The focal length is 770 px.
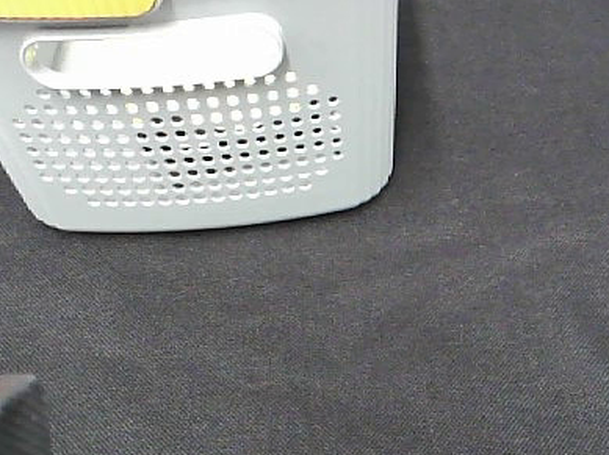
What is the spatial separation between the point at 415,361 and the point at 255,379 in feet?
0.278

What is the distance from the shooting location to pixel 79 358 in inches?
17.11

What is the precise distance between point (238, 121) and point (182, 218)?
0.294ft

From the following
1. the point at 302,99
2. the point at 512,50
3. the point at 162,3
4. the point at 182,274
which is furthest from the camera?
the point at 512,50

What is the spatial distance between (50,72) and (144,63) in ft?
0.145

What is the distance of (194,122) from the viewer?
40.4 cm

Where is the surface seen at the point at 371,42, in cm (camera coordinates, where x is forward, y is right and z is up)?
(37.7, 3.3, 9.0)

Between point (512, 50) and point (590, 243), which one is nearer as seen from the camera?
point (590, 243)

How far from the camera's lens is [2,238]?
501mm

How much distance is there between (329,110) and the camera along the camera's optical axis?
407 mm

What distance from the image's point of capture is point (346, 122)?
0.417 metres

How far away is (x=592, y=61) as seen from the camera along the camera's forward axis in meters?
0.548

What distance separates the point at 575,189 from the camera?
47.0 centimetres

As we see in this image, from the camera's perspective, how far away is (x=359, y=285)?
44.2cm

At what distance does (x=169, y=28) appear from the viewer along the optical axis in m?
0.355

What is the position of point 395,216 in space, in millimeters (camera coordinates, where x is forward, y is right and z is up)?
(472, 56, 7)

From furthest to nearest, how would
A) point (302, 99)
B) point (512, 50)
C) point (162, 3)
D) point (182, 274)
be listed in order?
point (512, 50) > point (182, 274) > point (302, 99) > point (162, 3)

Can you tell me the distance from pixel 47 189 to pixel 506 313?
26.8cm

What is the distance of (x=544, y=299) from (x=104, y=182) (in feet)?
0.832

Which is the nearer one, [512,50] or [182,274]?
[182,274]

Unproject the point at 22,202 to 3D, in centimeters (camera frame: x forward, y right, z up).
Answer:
(51.9, -18.2, 1.6)

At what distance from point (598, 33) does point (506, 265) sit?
237mm
